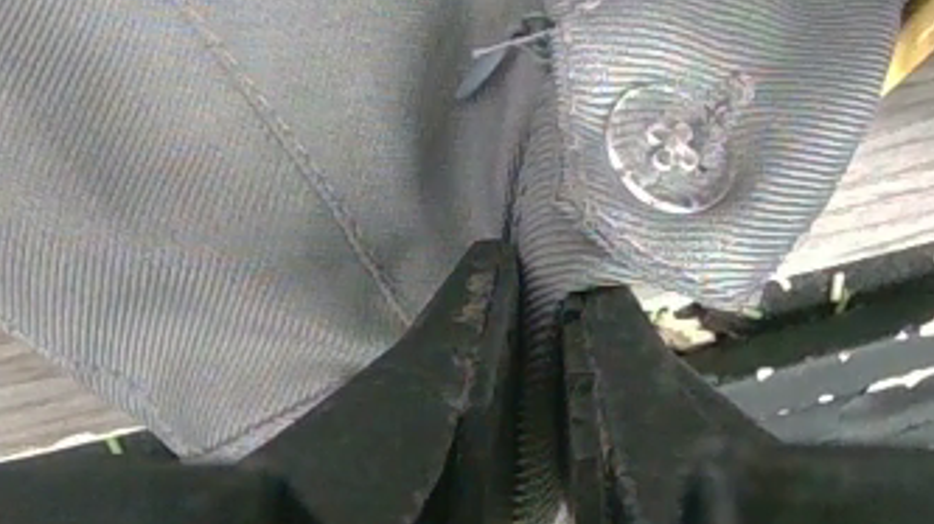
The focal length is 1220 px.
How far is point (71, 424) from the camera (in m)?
0.183
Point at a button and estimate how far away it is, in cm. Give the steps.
Location: (663, 133)
Edges: (666, 211), (671, 88)
Apparent size = sqrt((671 - 666)**2 + (211 - 88)**2) = 123 px
Actual size ~ 1.4 cm
Depth = focal length * actual size / apparent size = 1220 * 1.4 / 123 = 13.9 cm
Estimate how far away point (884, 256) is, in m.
0.209
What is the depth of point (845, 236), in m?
0.204
